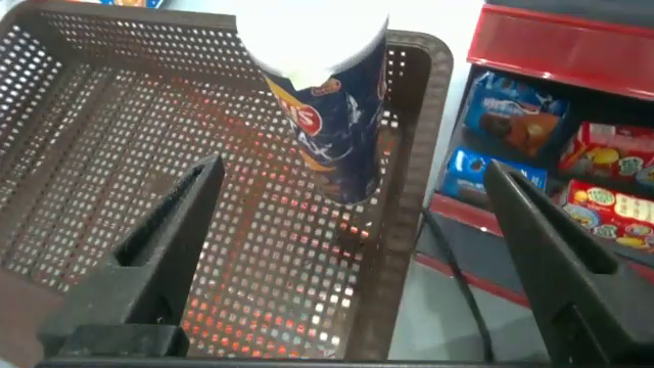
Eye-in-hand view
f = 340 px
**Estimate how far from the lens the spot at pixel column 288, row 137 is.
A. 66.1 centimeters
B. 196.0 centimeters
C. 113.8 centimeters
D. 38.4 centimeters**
D

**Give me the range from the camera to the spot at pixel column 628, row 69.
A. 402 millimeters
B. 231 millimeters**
B

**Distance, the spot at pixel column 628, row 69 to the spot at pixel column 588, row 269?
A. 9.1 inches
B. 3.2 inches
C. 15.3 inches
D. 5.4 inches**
A

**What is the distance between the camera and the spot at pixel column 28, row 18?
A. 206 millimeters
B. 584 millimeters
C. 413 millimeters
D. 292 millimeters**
C

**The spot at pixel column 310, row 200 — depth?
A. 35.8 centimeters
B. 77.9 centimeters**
A

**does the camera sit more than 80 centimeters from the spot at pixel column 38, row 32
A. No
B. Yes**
A

